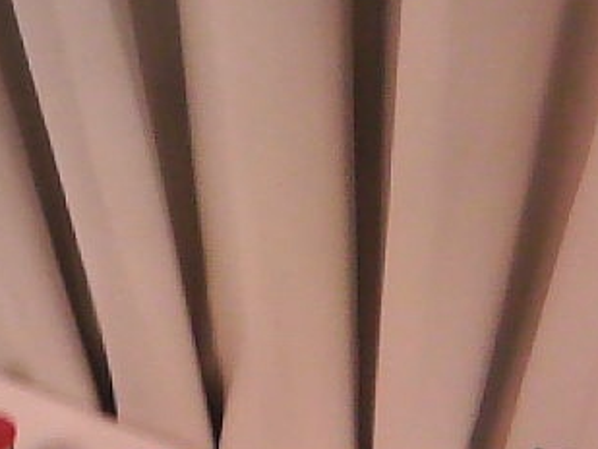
<question>please estimate depth for the surface at (424, 446)
Answer in inches. Tell me briefly.</question>
<answer>I'd estimate 22.2 inches.</answer>
<question>Who's farther from the camera here, the surface at (196, 428) or the surface at (184, 120)? Tell me briefly.</question>
<answer>It would be the surface at (196, 428).</answer>
<question>Give an estimate of the distance between the surface at (540, 240) and the surface at (424, 446). Answer in inches. Tell me briefly.</question>
<answer>Around 6.2 inches.</answer>
<question>Distance of the surface at (109, 115) from the lens (inches)? Tell me briefly.</question>
<answer>It's 20.6 inches away.</answer>
<question>Depth estimate for the surface at (540, 240), please. Answer in inches. Tell me briefly.</question>
<answer>Roughly 18.9 inches from the viewpoint.</answer>
<question>Distance, the surface at (109, 115) to the surface at (196, 428) (inches)? Tell me briefly.</question>
<answer>Around 10.6 inches.</answer>
<question>the camera and the surface at (115, 20) less than 30 inches apart?</question>
<answer>yes</answer>
<question>Report the depth value at the surface at (403, 310). Answer in inches. Tell me briefly.</question>
<answer>19.6 inches from the camera.</answer>
